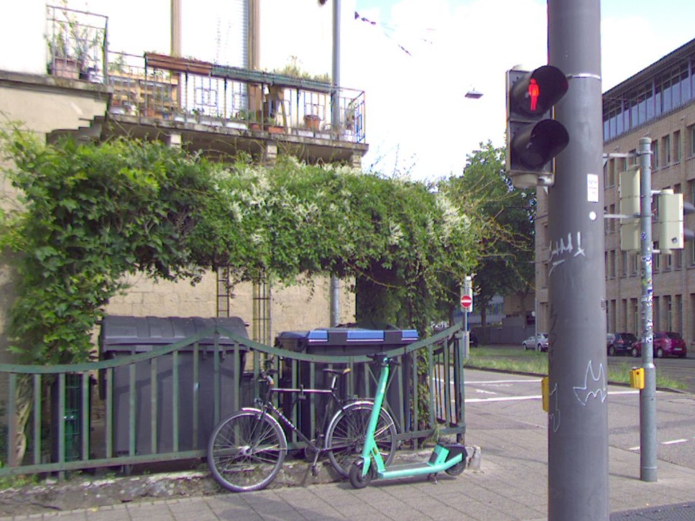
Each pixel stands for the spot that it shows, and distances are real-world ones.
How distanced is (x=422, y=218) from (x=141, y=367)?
3.16m

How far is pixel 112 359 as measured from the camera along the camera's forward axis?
19.6 feet

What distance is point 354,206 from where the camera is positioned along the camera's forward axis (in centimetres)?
746

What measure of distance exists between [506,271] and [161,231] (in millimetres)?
63160

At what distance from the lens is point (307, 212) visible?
23.5ft

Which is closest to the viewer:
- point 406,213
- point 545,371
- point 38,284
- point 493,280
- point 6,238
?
point 6,238

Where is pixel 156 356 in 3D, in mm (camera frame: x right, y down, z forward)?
(-1603, 784, 6111)

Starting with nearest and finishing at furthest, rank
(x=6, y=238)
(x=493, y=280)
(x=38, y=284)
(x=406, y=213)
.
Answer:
(x=6, y=238)
(x=38, y=284)
(x=406, y=213)
(x=493, y=280)

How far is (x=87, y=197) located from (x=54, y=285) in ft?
2.59

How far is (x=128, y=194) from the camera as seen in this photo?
6640 millimetres

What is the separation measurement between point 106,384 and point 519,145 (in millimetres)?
4403

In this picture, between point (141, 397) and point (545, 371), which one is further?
point (545, 371)

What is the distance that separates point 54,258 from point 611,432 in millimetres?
8075

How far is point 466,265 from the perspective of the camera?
7.58m

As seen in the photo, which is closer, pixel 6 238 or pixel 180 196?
pixel 6 238

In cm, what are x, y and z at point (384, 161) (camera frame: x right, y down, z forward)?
(42, -101, 773)

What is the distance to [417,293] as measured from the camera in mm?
7903

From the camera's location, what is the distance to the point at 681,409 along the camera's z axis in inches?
505

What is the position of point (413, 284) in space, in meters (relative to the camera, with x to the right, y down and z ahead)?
(0.75, 0.27, 7.96)

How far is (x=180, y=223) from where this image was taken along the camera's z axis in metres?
7.13

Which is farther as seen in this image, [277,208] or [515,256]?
[515,256]

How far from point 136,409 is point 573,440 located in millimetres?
5914

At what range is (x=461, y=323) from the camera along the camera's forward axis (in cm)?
720
